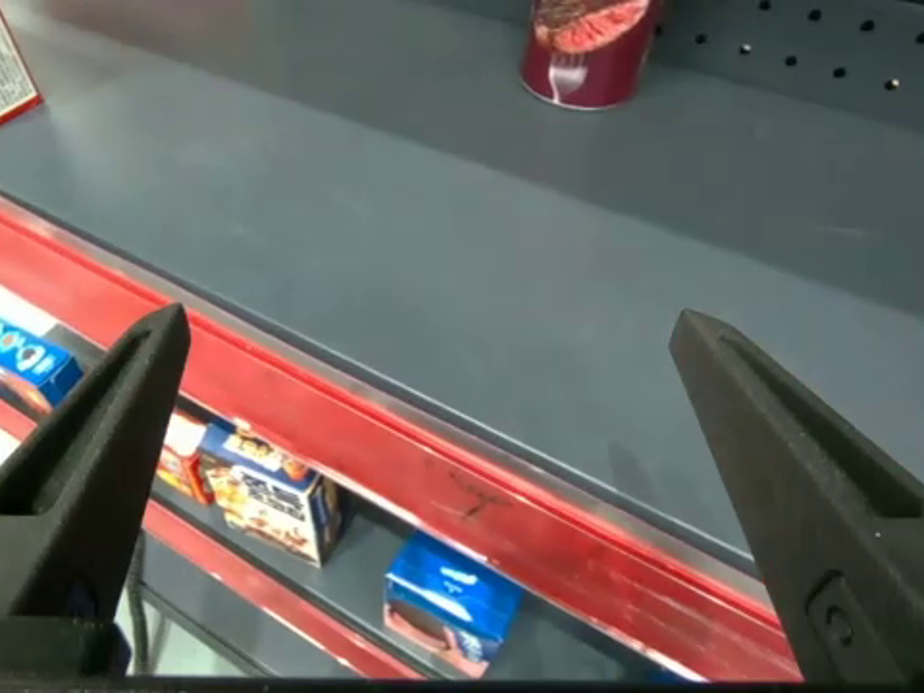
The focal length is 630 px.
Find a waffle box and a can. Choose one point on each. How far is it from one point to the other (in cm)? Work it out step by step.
Waffle box: pixel (274, 497), depth ≈ 55.9 cm
Can: pixel (591, 35), depth ≈ 34.5 cm
Difference across the image ≈ 37.3 cm
Depth difference = 55.9 - 34.5 = 21.4 cm
Total distance = √(difference across the image² + depth difference²) = √(37.3² + 21.4²) = 43.0 cm
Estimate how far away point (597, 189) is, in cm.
33.6
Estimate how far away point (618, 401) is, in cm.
25.8
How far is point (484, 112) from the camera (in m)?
0.374
